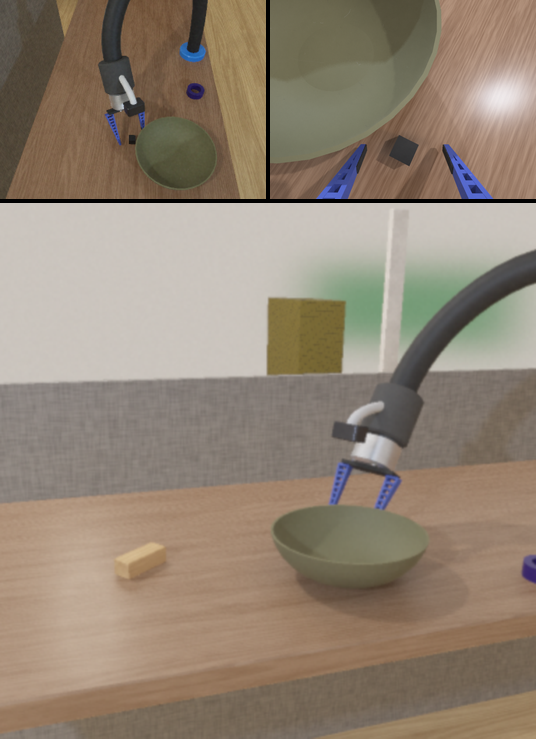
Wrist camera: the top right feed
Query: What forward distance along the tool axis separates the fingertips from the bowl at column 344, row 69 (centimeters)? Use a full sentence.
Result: The approach depth from the fingertips to the bowl at column 344, row 69 is about 4.4 centimeters.
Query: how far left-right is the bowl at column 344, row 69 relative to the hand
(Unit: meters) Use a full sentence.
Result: I need to move sideways to line up with the bowl at column 344, row 69, and the move is 0.061 meters left.
